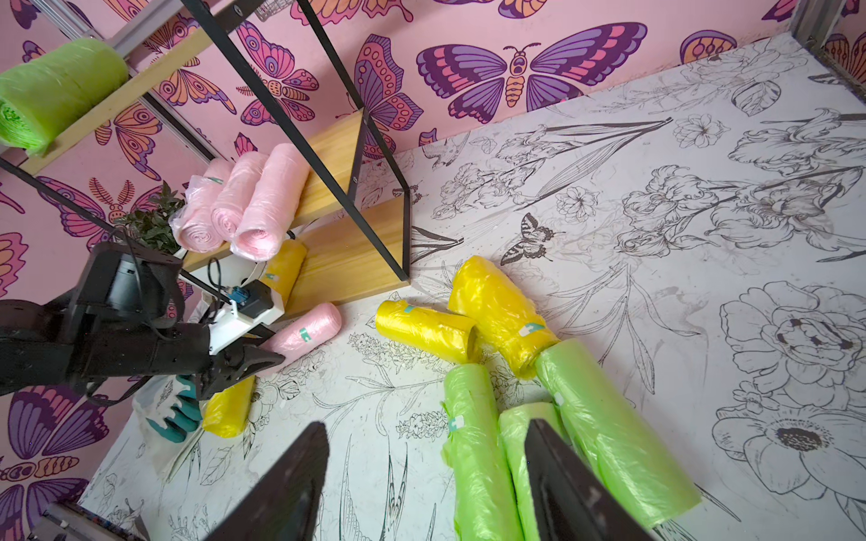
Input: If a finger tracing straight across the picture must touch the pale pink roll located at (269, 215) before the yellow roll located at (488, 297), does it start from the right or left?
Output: left
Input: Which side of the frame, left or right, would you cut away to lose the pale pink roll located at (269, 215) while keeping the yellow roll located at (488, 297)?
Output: left
